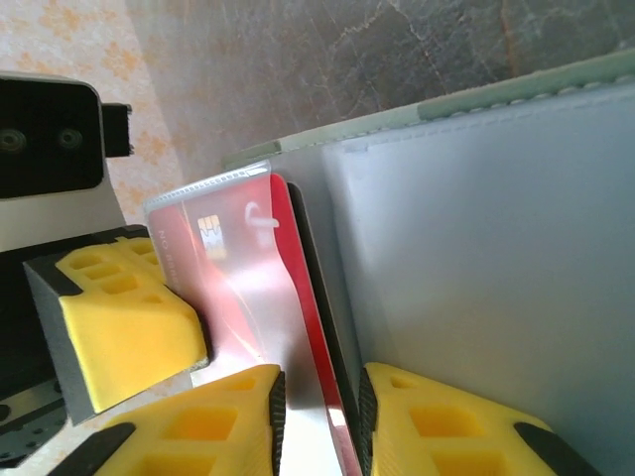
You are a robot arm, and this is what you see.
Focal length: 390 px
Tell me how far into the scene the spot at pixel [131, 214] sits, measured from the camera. 0.636 metres
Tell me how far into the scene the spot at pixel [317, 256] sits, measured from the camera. 0.078 metres
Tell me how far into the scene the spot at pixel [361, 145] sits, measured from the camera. 0.075 metres
